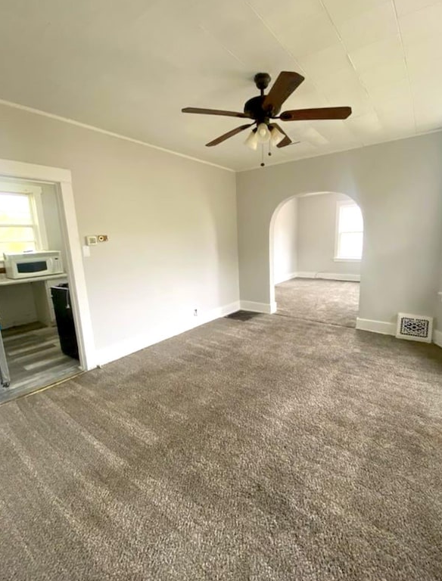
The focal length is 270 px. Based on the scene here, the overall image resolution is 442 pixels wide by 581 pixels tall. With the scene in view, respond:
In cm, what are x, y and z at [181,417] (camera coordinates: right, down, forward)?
(-32, 103, 222)

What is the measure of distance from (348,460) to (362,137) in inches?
136

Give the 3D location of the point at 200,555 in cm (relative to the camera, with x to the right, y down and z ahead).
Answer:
(-9, 119, 123)

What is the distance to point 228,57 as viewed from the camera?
1779 millimetres

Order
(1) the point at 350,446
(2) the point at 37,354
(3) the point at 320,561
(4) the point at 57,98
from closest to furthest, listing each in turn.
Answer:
(3) the point at 320,561 → (1) the point at 350,446 → (4) the point at 57,98 → (2) the point at 37,354

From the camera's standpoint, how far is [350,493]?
1485 millimetres

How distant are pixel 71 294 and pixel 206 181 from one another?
2607mm

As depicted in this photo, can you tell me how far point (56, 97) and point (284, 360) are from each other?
327cm

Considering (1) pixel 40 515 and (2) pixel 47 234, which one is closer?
(1) pixel 40 515

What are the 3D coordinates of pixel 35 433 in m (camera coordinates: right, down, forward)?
(-1.41, 1.09, 2.13)

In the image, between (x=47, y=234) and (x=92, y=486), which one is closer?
(x=92, y=486)

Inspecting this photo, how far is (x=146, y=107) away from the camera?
8.05ft

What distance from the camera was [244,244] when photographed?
5.06m

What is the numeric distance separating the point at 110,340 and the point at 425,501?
3095 mm

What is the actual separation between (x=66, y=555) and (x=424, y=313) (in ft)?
13.5

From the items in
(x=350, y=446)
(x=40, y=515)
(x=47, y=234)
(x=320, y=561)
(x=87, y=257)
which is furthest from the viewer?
(x=47, y=234)

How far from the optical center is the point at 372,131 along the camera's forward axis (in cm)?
311

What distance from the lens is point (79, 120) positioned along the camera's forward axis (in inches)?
109

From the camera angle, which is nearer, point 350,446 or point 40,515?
point 40,515

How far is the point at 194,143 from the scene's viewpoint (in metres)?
3.38

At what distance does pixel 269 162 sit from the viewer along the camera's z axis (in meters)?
4.34

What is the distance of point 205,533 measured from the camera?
1327 mm

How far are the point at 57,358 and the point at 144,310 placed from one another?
1219 mm
